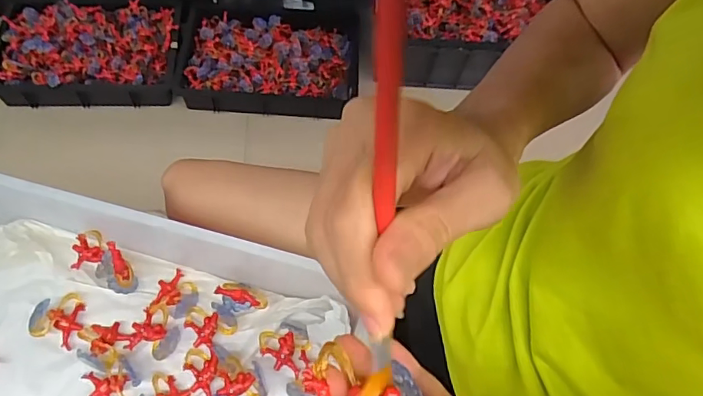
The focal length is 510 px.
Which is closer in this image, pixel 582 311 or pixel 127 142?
pixel 582 311

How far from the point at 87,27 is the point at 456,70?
97.1 centimetres

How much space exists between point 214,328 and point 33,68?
3.510 feet

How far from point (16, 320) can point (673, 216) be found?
0.614 meters

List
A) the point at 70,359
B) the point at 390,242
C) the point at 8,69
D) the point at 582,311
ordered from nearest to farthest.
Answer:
the point at 390,242, the point at 582,311, the point at 70,359, the point at 8,69

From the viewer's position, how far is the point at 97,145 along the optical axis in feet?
4.023

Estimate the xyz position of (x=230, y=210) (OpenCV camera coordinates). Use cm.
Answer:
(-14.8, 1.5, 60.1)

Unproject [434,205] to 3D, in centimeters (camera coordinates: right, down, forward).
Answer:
(2.8, 0.2, 17.5)

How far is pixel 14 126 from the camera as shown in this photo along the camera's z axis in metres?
1.196

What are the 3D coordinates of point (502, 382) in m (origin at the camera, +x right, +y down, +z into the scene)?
(0.109, 0.135, 0.385)

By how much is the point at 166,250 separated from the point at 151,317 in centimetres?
7.9

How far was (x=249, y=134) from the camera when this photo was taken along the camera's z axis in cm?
128.1

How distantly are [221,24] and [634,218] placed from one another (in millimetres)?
1323

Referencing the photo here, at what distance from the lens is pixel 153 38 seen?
130.9cm

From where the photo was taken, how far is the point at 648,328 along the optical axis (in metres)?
0.271

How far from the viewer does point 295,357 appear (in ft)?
1.827

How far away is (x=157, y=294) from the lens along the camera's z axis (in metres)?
0.568

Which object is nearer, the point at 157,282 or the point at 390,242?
the point at 390,242

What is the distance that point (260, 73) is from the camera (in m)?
1.274

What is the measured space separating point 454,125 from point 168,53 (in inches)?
50.91

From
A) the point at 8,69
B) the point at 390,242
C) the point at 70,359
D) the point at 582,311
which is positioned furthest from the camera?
the point at 8,69

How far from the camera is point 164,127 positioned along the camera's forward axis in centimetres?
127.3

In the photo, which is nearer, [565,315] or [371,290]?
[371,290]
